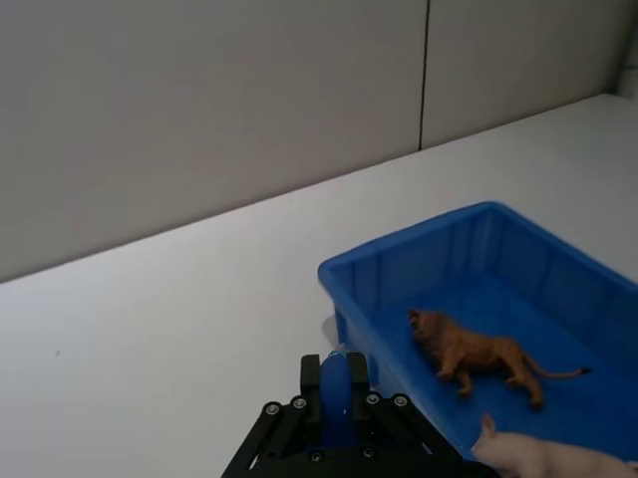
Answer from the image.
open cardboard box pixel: no open cardboard box in this image
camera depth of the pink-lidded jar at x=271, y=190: not in frame
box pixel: x=419, y=252
